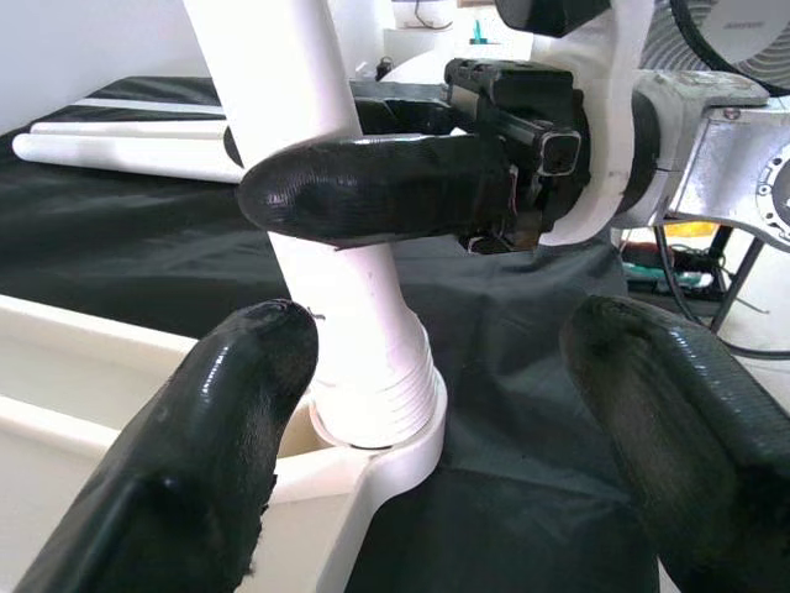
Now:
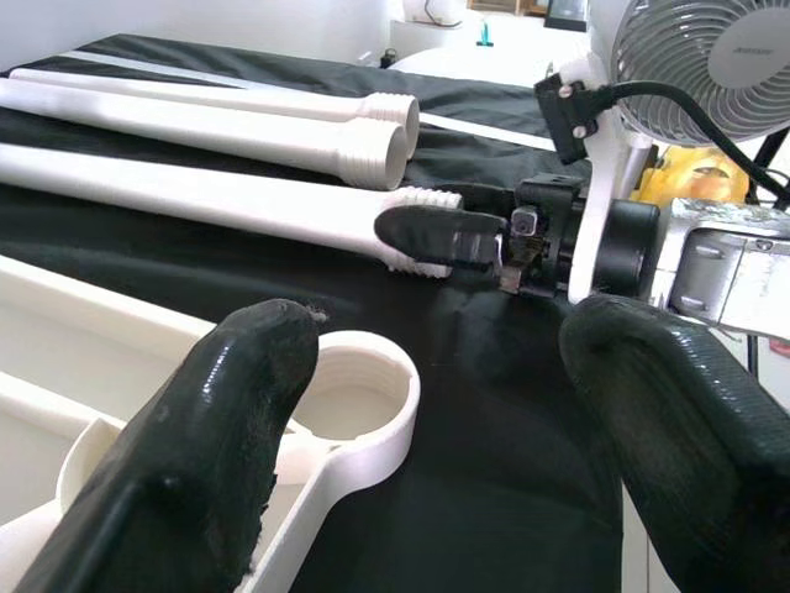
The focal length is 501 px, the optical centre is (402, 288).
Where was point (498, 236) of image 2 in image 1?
moved
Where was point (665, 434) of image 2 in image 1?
on the gripper
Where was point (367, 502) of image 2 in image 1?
[407, 504]
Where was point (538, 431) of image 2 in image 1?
[565, 422]
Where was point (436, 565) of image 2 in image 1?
[478, 558]
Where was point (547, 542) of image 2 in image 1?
[583, 528]
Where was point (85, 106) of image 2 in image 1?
[105, 153]
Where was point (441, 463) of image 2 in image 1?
[474, 461]
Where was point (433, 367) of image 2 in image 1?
[458, 369]
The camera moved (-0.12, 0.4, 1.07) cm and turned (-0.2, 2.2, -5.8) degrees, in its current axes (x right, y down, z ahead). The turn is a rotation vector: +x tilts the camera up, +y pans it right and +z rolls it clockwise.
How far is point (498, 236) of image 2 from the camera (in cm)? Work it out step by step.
Same point in image 1: it moved, so can't triangulate
Depth ≈ 24.0 cm
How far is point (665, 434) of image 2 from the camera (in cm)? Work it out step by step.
Same point in image 1: it moves with the camera, so can't triangulate
Depth ≈ 6.8 cm
